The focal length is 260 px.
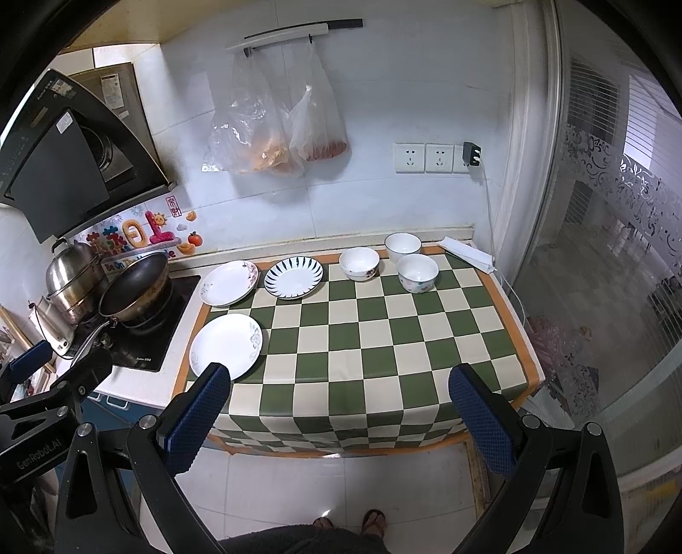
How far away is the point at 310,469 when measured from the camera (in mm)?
1063

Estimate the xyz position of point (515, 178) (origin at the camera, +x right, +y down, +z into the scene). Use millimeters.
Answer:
(496, -320, 584)

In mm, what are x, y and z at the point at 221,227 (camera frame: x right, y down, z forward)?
(-421, -223, 845)

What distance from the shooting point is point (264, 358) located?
0.62 m

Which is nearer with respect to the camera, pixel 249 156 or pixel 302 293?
pixel 249 156

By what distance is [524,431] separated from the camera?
0.06m

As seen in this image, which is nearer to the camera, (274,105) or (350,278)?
(274,105)

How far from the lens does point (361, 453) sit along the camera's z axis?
2.417 feet

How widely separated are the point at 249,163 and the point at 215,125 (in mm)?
137

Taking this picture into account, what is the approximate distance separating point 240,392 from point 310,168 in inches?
24.94

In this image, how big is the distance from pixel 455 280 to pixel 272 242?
2.038ft

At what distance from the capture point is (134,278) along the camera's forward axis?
2.544ft

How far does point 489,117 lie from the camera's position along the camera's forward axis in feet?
1.86

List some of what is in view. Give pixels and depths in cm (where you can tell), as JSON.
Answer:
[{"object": "glass door", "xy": [597, 256]}, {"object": "blue-striped plate", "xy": [293, 277], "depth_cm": 82.5}, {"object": "grey flower", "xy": [226, 345], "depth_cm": 65.7}, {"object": "pink-flowered plate", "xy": [229, 283], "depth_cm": 84.5}]

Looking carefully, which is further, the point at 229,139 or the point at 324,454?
the point at 324,454

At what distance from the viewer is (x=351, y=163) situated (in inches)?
27.71

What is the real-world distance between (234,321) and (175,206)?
0.48 metres

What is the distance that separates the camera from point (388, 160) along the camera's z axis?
0.70m
